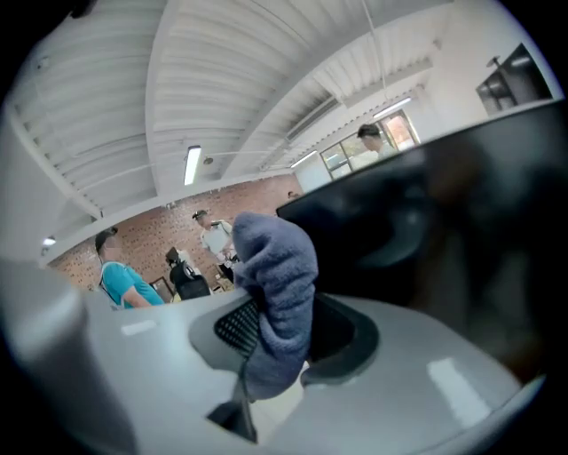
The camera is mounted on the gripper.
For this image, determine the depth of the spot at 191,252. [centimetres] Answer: Approximately 290.4 cm
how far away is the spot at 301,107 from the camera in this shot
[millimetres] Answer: Approximately 2267 mm
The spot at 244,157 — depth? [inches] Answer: Approximately 135.2 in
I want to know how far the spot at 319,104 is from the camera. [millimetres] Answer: Approximately 2346 mm
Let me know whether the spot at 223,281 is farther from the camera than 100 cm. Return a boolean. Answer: True
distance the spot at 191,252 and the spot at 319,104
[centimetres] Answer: Approximately 460.0 cm
